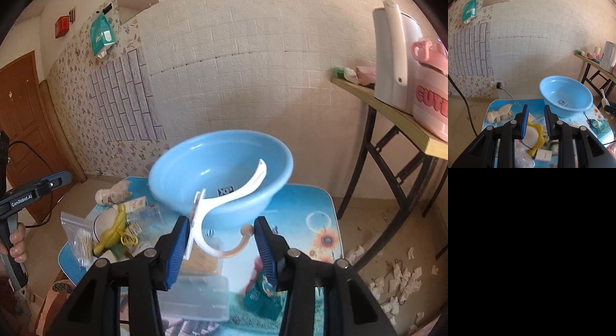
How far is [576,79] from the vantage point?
36.31 inches

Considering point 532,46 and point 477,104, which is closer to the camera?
point 532,46

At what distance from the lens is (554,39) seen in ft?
2.154

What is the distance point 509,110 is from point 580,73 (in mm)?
950

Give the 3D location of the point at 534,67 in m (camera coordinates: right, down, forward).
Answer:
(0.020, -0.168, 0.808)

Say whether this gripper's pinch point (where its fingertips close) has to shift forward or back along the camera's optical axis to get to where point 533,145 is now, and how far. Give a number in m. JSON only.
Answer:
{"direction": "forward", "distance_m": 0.033}

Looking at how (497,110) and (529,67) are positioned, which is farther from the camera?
(529,67)

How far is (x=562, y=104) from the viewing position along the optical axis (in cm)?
36.5

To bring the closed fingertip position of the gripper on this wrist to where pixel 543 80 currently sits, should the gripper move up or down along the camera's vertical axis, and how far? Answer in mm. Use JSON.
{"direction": "up", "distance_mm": 55}

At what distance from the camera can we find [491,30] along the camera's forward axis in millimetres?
554

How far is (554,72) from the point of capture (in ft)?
2.794

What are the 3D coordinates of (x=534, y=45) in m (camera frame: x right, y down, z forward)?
(0.025, -0.365, 0.683)

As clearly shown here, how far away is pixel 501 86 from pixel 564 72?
2.507 ft

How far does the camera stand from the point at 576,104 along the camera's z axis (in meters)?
0.350

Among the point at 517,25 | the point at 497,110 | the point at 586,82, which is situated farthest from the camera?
the point at 586,82

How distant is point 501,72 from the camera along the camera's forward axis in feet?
2.654

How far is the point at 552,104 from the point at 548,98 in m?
0.027

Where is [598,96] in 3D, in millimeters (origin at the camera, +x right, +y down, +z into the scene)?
(1380, 260, 1205)

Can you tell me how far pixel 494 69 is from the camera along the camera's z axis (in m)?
0.780

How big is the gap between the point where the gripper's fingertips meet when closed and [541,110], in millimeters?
224

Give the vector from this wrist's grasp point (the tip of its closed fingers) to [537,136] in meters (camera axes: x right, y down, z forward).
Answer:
(0.007, 0.105, 0.052)

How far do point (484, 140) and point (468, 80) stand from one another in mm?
1125

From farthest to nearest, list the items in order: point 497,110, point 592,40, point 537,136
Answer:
point 592,40
point 497,110
point 537,136

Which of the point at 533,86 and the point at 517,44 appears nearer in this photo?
the point at 517,44

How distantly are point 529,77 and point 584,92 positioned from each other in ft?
2.007

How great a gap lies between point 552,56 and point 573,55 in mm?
249

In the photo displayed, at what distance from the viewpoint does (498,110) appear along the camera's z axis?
10.61 inches
